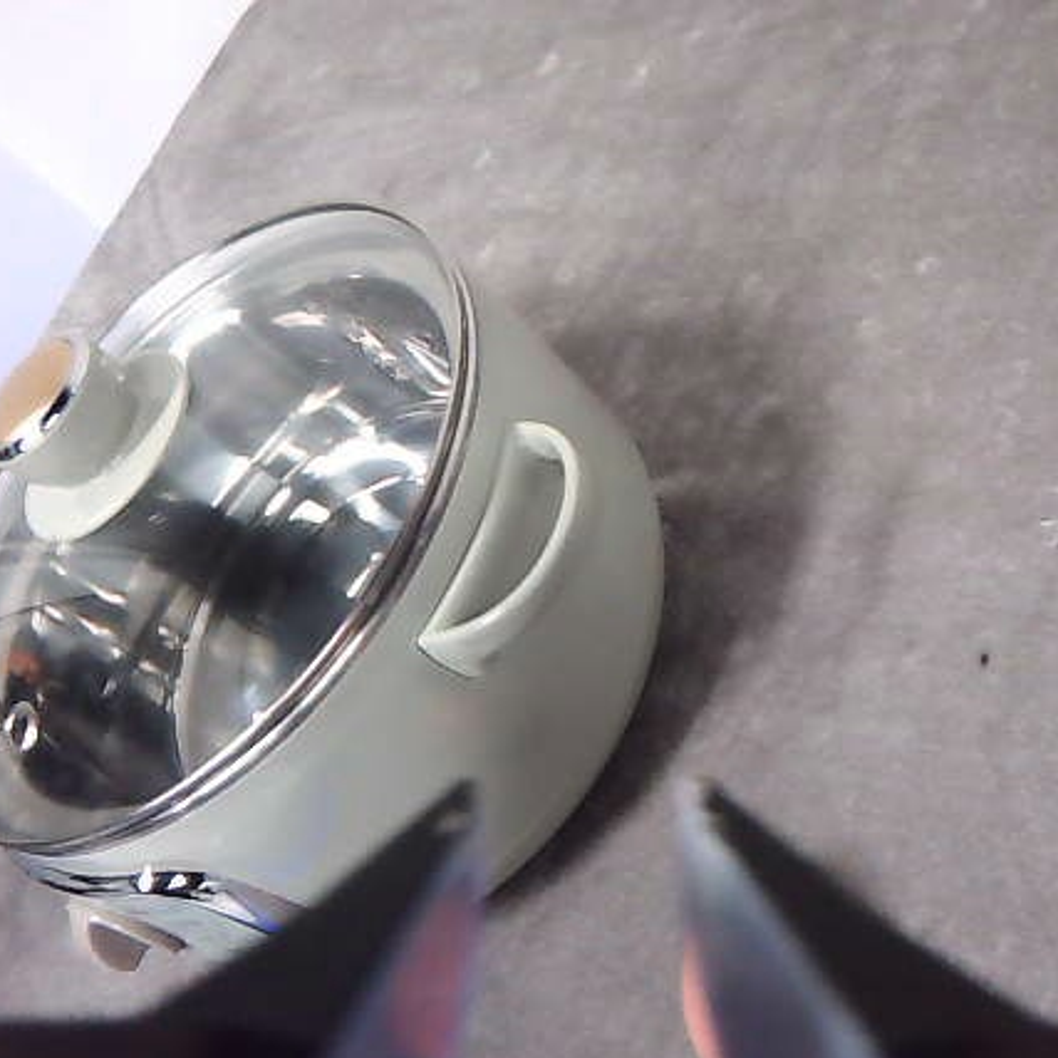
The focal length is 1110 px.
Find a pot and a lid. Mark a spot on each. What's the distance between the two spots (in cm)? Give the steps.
Pot: at (308, 563), depth ~ 48.1 cm
Lid: at (204, 514), depth ~ 47.1 cm
Difference in the image plane ~ 4.6 cm
Depth difference = 48.1 - 47.1 = 1.0 cm
Straight-line distance = sqrt(difference in the image plane**2 + depth difference**2) = sqrt(4.6**2 + 1.0**2) = 4.7 cm
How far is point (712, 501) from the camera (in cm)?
42.9
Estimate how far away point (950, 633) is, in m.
0.351
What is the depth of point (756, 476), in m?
0.422
